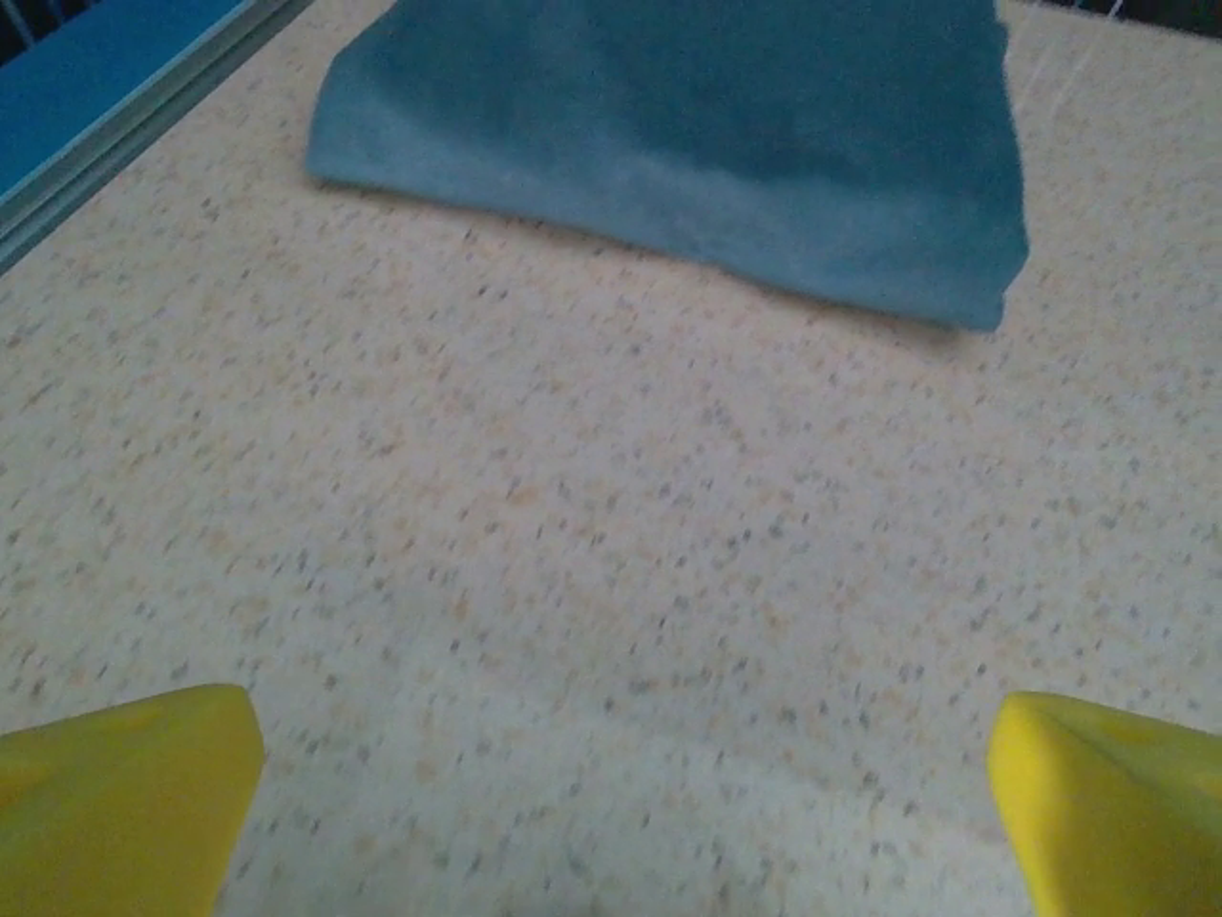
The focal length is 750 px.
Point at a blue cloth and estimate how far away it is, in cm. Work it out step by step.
Position in the image: (821, 148)
Opposite edges: (308, 165), (1018, 165)
Size in the image = 1018 - 308 = 710 px
True size ~ 23.0 cm
Distance from the camera = focal length * true size / size in the image = 750 * 23.0 / 710 = 24.3 cm
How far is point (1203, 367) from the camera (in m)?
0.240
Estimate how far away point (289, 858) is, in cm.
14.3
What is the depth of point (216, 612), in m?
0.168
